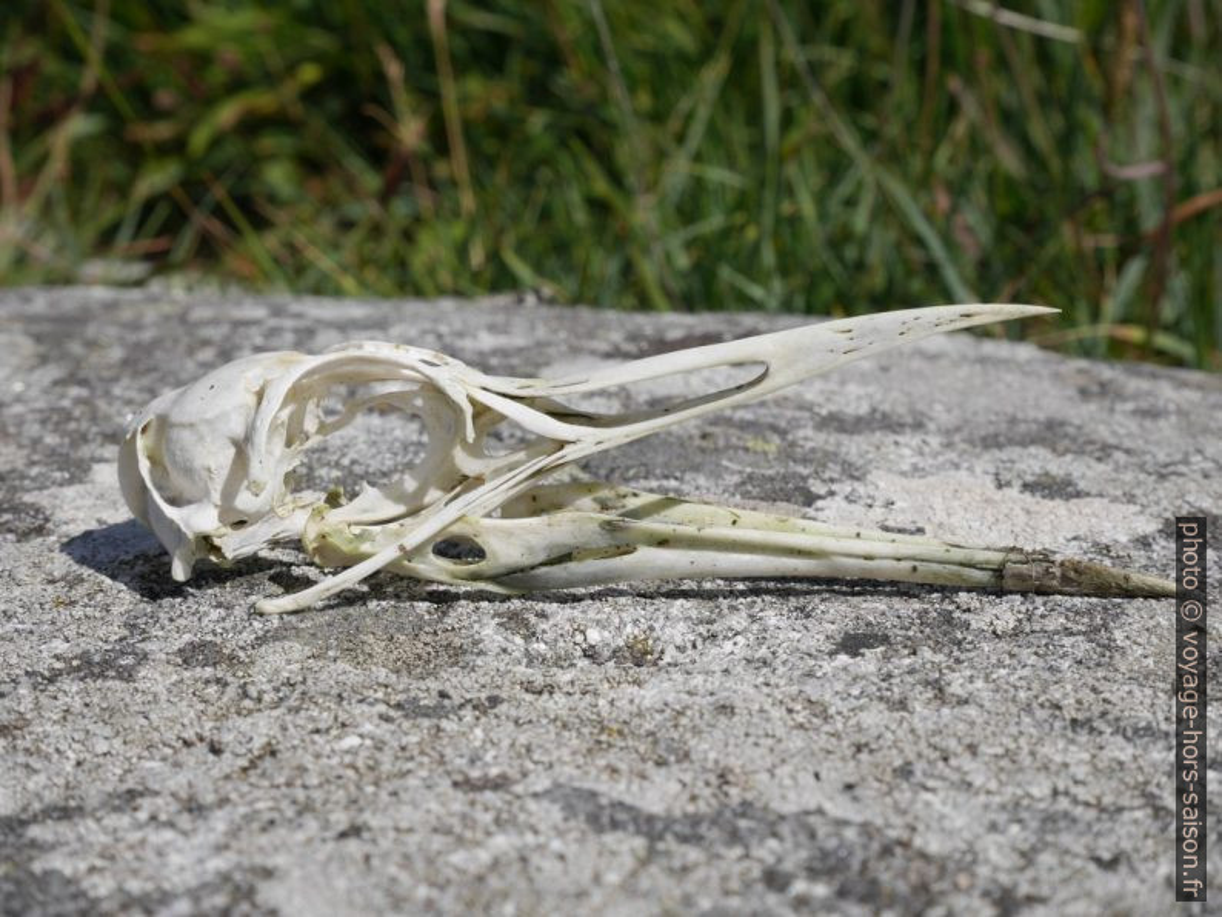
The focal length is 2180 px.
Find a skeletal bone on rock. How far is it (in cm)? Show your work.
Location: (504, 497)
Edges: (119, 466), (1165, 582)
Size in the image = √((1165 - 119)² + (582 - 466)²) = 1052 px
True size ≈ 12.8 cm
Distance = focal length × true size / size in the image = 2180 × 12.8 / 1052 = 26.5 cm
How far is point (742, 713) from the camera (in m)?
0.24
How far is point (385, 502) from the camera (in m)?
0.27
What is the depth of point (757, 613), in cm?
26.4
